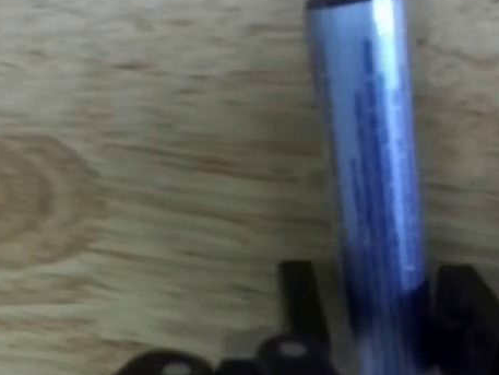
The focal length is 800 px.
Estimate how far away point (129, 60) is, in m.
0.168
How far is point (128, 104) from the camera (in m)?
0.171
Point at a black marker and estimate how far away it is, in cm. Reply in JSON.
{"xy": [372, 132], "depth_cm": 14.8}
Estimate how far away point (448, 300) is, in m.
0.160
